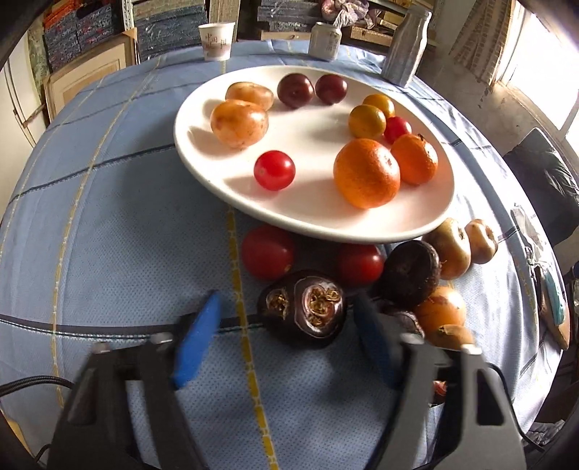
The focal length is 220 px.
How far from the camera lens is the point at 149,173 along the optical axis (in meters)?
0.160

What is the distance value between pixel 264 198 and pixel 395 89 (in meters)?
0.408

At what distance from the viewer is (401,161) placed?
15.9cm

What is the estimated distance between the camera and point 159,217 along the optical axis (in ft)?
0.464

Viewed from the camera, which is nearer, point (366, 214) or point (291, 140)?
point (366, 214)

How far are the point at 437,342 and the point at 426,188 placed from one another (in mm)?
133

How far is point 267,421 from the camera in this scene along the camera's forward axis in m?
0.090

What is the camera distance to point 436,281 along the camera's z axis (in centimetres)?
10.6

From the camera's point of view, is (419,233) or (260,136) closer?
(419,233)

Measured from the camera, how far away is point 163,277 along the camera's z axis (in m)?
0.122

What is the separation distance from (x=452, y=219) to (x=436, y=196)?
0.113ft

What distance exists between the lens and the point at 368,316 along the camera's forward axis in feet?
0.298

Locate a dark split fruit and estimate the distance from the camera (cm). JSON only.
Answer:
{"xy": [304, 308], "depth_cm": 9.9}

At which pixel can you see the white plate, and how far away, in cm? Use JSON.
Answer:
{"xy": [202, 109], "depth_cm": 16.8}

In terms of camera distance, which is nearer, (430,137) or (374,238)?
(374,238)

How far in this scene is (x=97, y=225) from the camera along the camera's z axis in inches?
5.18

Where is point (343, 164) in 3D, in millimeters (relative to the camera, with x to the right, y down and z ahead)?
(35, -45, 128)

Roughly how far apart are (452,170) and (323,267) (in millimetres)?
155

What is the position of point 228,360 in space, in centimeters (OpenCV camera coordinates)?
(-3.1, 6.6, 10.5)
